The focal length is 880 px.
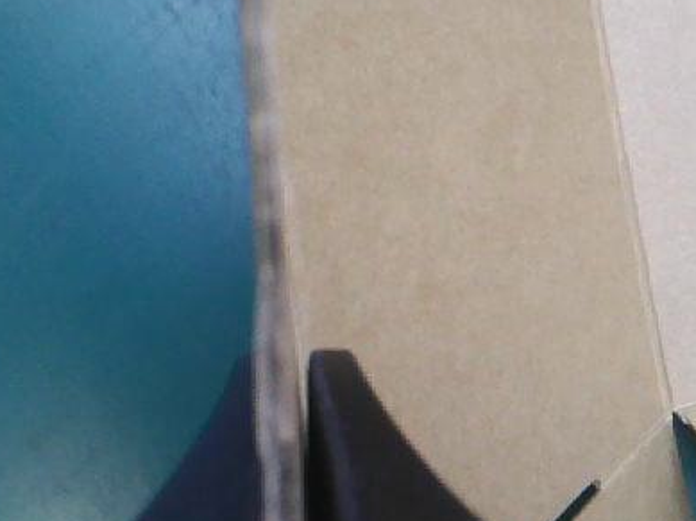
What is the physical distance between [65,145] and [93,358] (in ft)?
0.257

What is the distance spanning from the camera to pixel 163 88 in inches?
12.47

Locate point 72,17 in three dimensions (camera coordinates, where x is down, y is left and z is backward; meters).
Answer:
(-0.090, 0.101, -0.315)

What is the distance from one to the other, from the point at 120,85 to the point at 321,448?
25.0cm

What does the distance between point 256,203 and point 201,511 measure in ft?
0.797

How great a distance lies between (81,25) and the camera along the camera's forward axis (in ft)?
1.034

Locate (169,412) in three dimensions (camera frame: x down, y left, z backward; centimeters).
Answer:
(5.5, 6.4, -32.1)

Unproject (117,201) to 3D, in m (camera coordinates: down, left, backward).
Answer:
(-0.021, 0.084, -0.318)

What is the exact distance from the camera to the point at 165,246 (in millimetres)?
319

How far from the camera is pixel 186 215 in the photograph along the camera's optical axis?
1.045ft

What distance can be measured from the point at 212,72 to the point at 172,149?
3.2cm

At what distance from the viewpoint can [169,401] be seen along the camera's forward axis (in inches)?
12.62

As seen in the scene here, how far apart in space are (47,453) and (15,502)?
0.067ft

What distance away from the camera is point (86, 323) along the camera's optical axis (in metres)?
0.319

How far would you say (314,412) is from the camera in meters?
0.101

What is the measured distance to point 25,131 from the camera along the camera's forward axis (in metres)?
0.316

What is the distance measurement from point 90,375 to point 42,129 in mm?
91

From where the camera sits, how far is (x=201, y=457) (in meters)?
0.090
